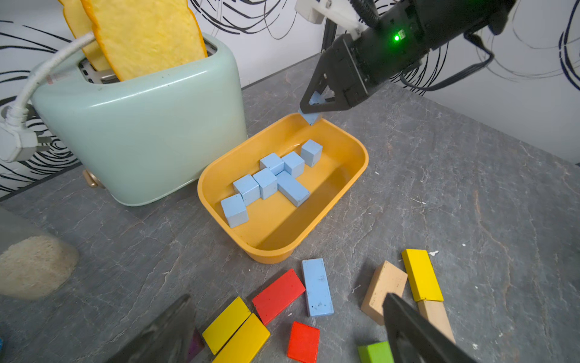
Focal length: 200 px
Which side of the photo, top or bottom, should a crop start from so that the blue cube at (232, 204) disappears before the red block at (285, 290)?
top
For a loop over y counting up from 0 in top-left-origin pixel coordinates, which is reached first, the blue cube at (232, 204) or the red block at (285, 290)?
the blue cube
